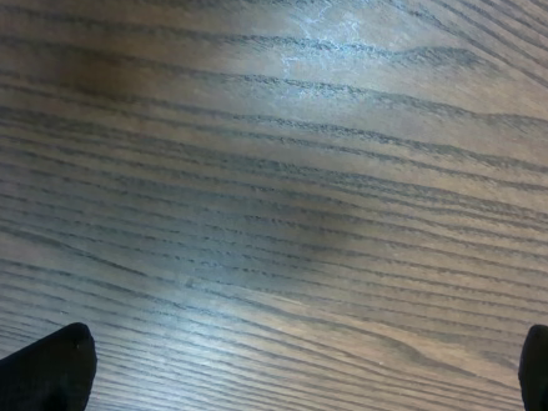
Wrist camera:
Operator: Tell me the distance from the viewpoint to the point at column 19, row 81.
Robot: 13.3 centimetres
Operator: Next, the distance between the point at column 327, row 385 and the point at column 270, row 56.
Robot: 15.3 centimetres
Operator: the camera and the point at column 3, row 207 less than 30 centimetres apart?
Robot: yes
